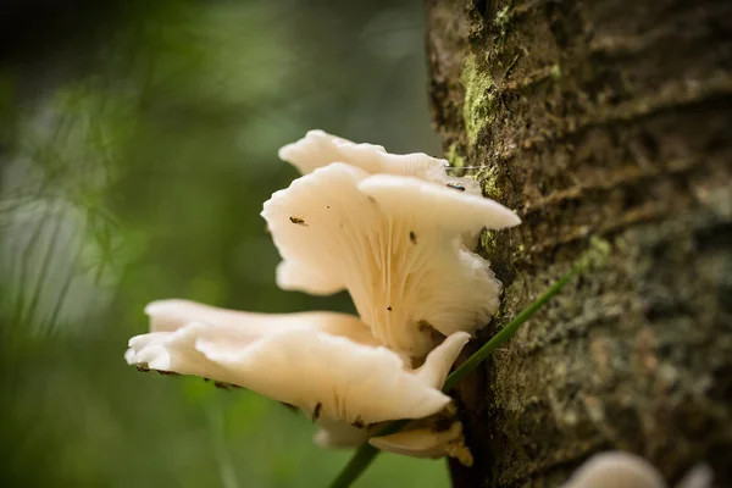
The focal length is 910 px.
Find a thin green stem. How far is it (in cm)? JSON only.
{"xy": [506, 332], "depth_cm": 20.7}
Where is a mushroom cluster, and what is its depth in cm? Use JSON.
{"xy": [386, 284], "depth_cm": 24.4}
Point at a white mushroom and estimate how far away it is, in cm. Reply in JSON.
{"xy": [292, 361], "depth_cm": 21.2}
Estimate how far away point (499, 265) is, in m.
0.239
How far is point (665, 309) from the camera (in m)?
0.190
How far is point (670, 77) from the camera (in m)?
0.194
